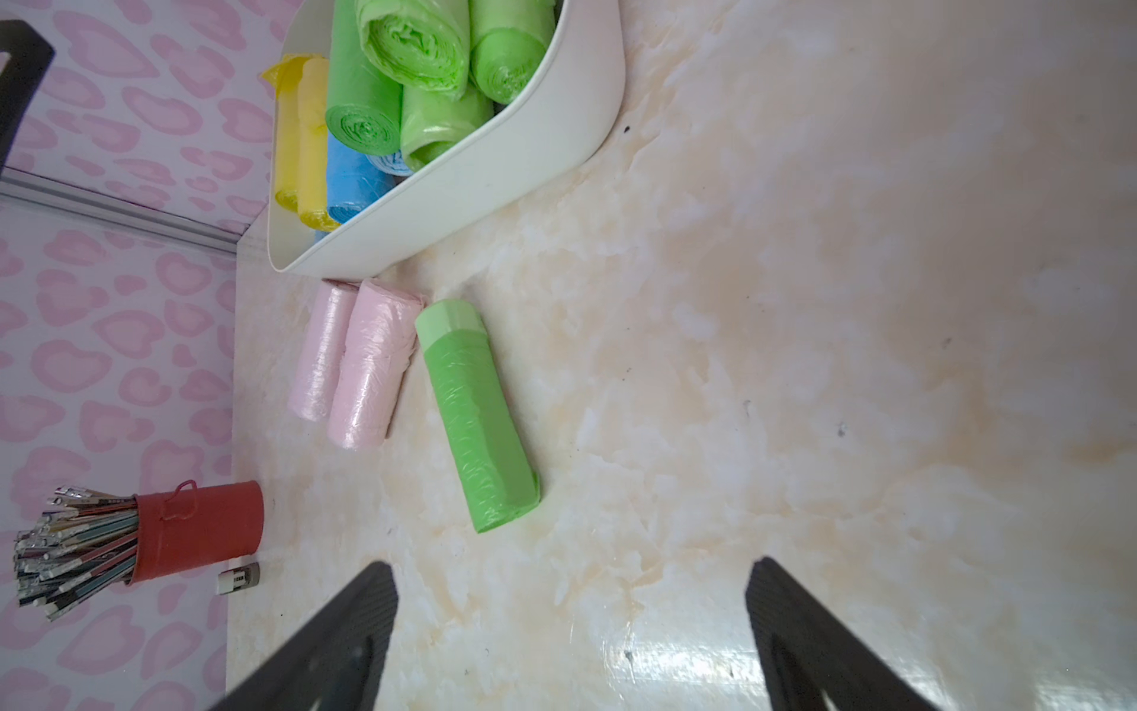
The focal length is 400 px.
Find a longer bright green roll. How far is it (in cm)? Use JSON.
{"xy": [476, 412], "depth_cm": 25.8}
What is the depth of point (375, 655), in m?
0.088
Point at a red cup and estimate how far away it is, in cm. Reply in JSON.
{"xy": [198, 529], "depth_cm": 47.3}
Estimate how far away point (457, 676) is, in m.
0.295
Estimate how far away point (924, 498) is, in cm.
15.6
